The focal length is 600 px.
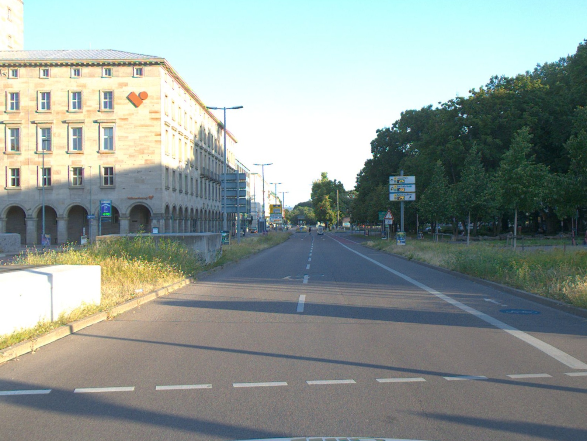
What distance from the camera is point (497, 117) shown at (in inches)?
2536

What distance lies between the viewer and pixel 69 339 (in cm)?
794

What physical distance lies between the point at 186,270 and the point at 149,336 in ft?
29.8

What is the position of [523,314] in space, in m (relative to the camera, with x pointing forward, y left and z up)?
(11.11, -4.32, -1.68)

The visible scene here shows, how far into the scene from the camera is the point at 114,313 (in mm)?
9844

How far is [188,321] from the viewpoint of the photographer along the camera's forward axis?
10.0m

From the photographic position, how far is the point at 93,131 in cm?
6868

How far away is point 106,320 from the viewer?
9.32 meters

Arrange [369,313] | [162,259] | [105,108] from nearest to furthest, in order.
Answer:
[369,313]
[162,259]
[105,108]

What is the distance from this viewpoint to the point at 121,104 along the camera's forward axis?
6857 centimetres

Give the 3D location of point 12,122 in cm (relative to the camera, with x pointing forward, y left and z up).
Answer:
(6839, 3198, 1059)

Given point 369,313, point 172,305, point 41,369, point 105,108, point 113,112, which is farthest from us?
point 105,108

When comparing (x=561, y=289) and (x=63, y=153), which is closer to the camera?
(x=561, y=289)

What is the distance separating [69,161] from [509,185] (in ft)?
178

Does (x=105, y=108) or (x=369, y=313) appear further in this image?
(x=105, y=108)

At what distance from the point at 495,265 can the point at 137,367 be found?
12.7 metres

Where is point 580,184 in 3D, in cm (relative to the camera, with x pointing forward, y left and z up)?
(1975, -964, 116)

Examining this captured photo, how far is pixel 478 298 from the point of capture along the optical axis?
13.8 metres

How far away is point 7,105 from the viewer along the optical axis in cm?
6848

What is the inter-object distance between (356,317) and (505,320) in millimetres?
2581

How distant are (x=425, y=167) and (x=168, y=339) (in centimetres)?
5685

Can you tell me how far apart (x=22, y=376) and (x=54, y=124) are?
224 ft

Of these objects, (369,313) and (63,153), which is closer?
(369,313)
